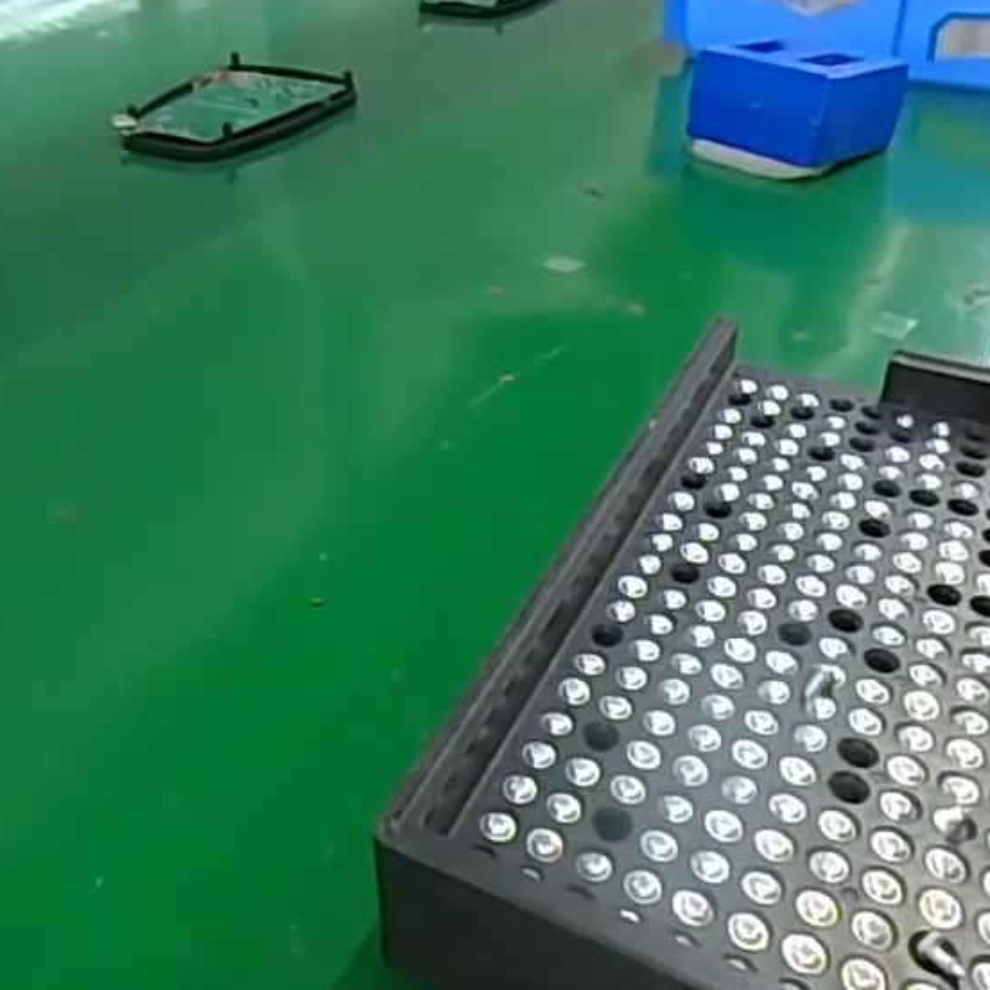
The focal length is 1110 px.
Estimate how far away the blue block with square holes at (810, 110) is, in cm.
36.8
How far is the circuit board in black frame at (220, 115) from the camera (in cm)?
42.1
